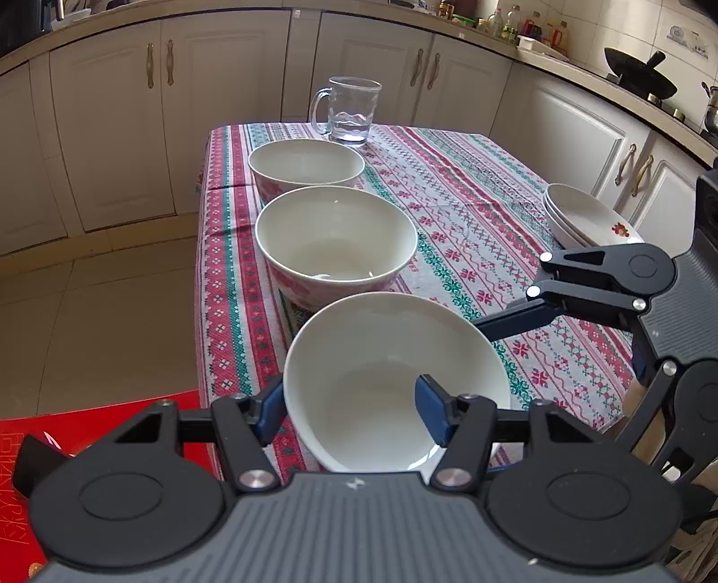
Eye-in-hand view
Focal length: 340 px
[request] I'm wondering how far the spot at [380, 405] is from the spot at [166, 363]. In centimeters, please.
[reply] 79.3 cm
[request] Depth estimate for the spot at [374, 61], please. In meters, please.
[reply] 0.859 m
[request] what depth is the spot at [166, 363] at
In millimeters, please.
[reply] 771 mm
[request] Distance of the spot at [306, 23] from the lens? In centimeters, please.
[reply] 70.2 cm
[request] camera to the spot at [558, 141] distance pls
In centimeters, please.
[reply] 88.3 cm
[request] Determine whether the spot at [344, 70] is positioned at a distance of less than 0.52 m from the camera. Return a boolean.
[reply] false
